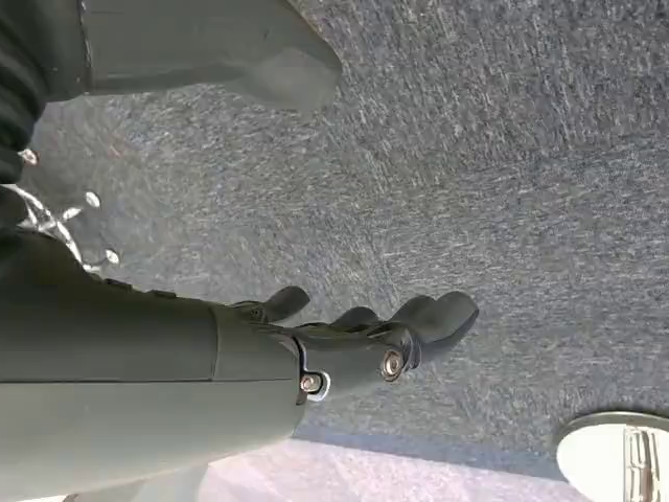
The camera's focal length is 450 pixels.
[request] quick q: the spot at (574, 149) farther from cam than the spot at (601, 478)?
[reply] no
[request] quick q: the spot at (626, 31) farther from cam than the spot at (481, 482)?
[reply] no
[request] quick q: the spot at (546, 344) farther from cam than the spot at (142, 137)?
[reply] no
